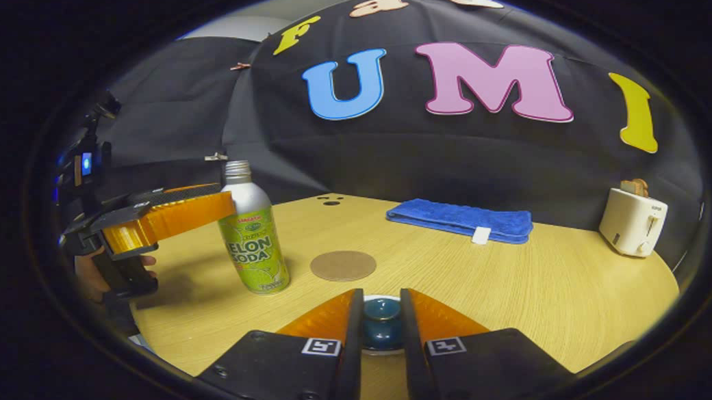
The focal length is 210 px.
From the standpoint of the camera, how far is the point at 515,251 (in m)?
0.28

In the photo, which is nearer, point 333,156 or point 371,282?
point 371,282

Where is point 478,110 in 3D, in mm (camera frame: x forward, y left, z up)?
(370, -270, 250)

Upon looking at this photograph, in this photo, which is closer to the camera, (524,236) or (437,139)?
(524,236)

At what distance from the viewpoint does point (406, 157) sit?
0.56m

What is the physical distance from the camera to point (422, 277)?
0.25 metres

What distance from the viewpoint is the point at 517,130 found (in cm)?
32.6

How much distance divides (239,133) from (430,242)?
80.6 centimetres

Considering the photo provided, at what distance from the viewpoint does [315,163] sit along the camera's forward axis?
820mm

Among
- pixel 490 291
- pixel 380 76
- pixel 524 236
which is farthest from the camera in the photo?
pixel 380 76

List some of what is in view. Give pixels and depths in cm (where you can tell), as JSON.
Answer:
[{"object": "folded blue towel", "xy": [461, 221], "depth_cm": 40.9}, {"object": "round brown coaster", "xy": [343, 265], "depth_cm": 29.7}, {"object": "teacup lid", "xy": [381, 322], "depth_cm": 10.1}, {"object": "white toaster", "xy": [632, 223]}]

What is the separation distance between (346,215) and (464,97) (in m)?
0.47

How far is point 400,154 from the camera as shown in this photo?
57.1cm

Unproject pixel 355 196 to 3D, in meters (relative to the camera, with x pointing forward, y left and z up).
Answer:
(0.789, 0.002, 0.015)

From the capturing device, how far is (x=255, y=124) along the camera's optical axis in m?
0.70

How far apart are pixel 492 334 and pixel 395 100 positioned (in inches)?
22.74

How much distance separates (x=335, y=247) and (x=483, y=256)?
261 mm

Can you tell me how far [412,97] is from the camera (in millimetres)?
458
